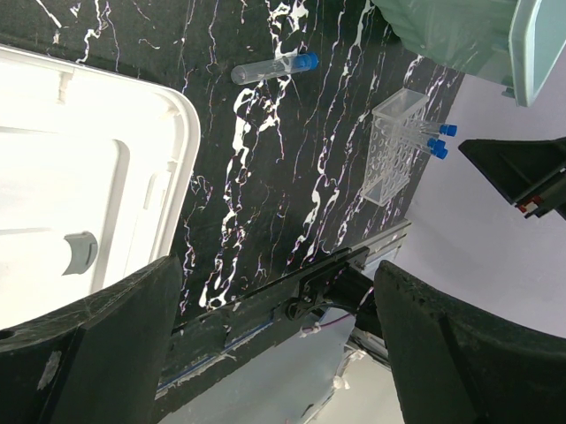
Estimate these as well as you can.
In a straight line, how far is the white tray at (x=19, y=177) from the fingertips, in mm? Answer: 134 mm
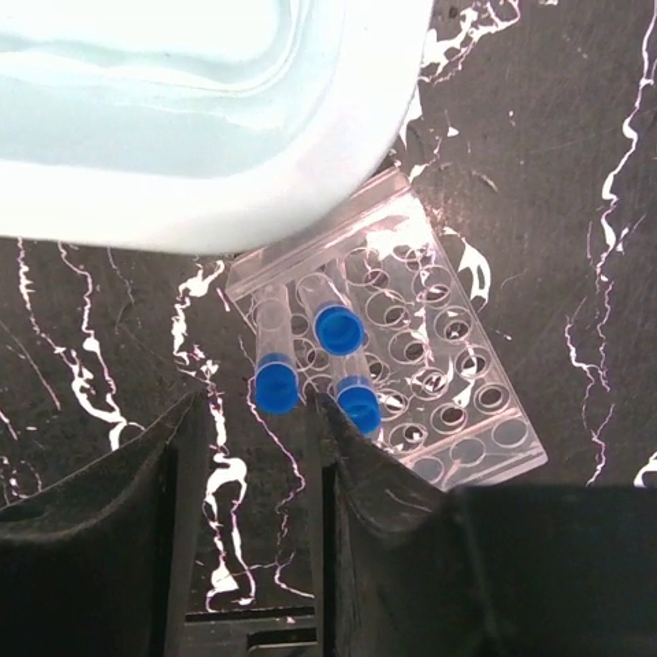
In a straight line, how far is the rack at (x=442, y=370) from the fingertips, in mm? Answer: 140 mm
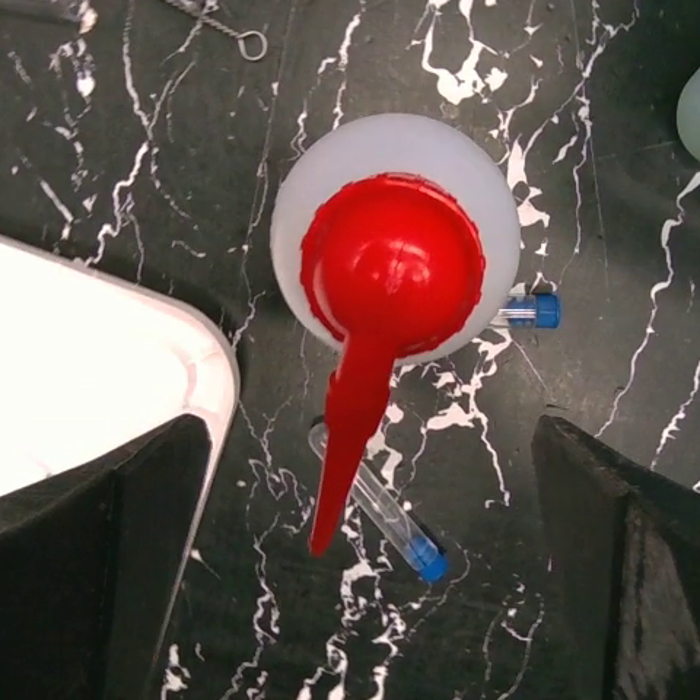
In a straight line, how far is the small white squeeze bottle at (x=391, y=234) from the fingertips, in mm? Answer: 63 mm
